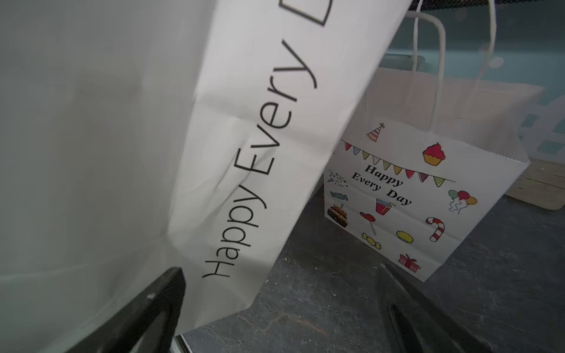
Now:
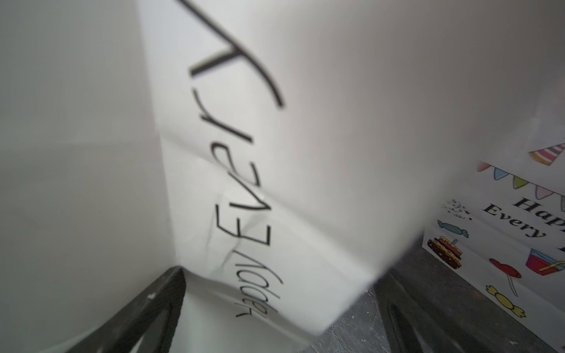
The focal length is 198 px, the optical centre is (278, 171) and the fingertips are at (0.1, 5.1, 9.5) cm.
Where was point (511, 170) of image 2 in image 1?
[360, 147]
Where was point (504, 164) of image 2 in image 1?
[357, 143]
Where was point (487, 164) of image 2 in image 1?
[349, 144]
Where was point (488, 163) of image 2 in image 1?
[350, 144]
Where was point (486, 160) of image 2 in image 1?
[349, 142]
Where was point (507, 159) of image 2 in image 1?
[358, 139]
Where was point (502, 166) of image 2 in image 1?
[356, 145]
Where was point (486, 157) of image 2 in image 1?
[348, 139]
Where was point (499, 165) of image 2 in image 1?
[355, 144]
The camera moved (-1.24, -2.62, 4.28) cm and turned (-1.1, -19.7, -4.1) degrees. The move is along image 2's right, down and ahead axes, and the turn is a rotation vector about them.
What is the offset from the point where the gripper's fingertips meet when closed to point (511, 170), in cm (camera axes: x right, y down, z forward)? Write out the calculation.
In image 1: (360, 147)
Lens distortion: small
Without the rotation = (360, 147) rotated by (1.1, 19.7, 4.1) degrees = (460, 147)
Disparity in x = 460 - 511 = -51 px
Pixels from centre = 460 - 278 = 182 px
Depth = (focal length * move right - pixels from centre * move ahead) / disparity = (198 * (-1.24) - 182 * 4.28) / (-51) = (-245.52 - 778.96) / (-51) = -1024.48 / (-51) = 20.1 cm
Right of the camera ≈ 23.8 cm
Down from the camera ≈ 0.0 cm
Offset = (right, down, depth) - fingertips = (23.8, 0.0, 20.1) - (0.1, 5.1, 9.5) = (23.7, -5.1, 10.6) cm
Would closing now pinch that exact spot? no
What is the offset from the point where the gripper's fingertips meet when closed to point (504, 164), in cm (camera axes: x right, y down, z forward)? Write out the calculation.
In image 1: (357, 143)
Lens distortion: small
Without the rotation = (357, 143) rotated by (1.1, 19.7, 4.1) degrees = (456, 142)
Disparity in x = 456 - 504 = -48 px
Pixels from centre = 456 - 278 = 178 px
Depth = (focal length * move right - pixels from centre * move ahead) / disparity = (198 * (-1.24) - 178 * 4.28) / (-48) = (-245.52 - 761.84) / (-48) = -1007.36 / (-48) = 21.0 cm
Right of the camera ≈ 24.2 cm
Down from the camera ≈ -0.6 cm
Offset = (right, down, depth) - fingertips = (24.2, -0.6, 21.0) - (0.1, 5.1, 9.5) = (24.1, -5.7, 11.5) cm
Would closing now pinch that exact spot? no
